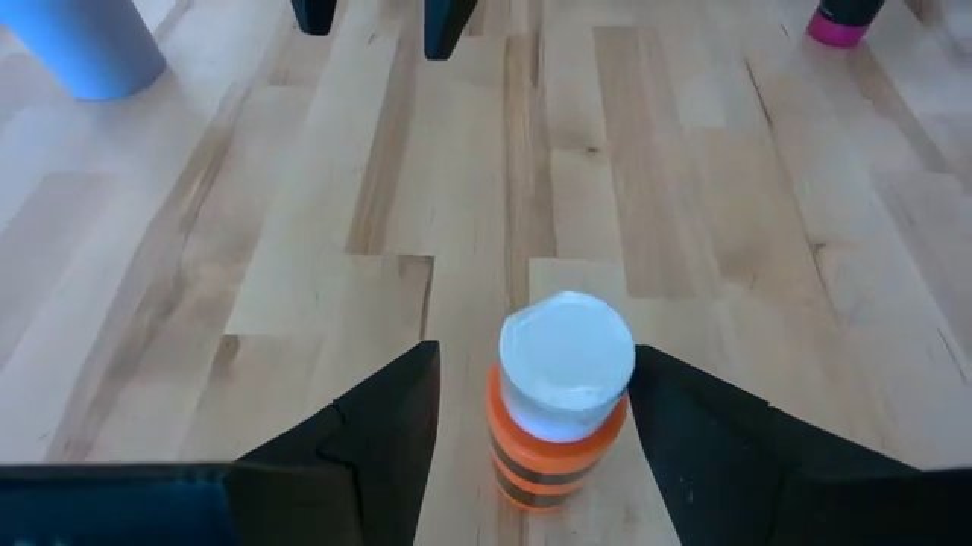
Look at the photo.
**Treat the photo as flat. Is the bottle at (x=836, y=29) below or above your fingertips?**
above

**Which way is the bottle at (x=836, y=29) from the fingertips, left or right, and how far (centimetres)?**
right: 21.1 centimeters

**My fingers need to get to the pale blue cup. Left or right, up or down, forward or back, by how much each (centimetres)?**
left: 23.7 centimeters, up: 8.8 centimeters and forward: 20.6 centimeters

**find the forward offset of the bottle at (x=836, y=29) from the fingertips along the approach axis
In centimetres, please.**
25.3 centimeters

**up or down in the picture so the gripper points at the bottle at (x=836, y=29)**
up

